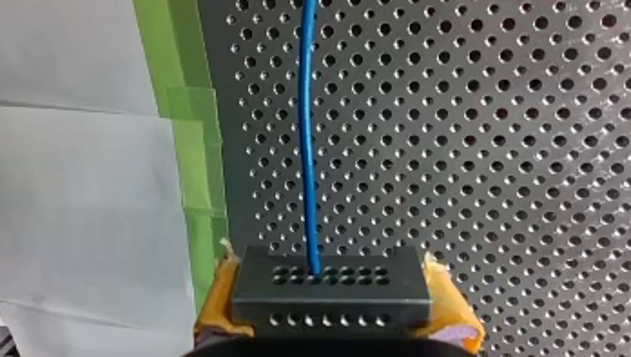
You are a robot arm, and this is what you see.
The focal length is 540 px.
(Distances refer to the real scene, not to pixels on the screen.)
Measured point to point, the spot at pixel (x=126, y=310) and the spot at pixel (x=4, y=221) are 15.0cm apart.
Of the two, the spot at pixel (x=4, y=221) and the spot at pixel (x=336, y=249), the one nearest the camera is the spot at pixel (x=336, y=249).
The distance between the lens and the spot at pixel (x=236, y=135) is 43.8cm.
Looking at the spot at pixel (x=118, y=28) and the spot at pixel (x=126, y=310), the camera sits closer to the spot at pixel (x=118, y=28).
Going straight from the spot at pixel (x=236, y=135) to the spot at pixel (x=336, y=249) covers 12.7cm.
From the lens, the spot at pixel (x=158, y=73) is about 43.1cm away.
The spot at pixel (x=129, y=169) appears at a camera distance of 48.1cm.
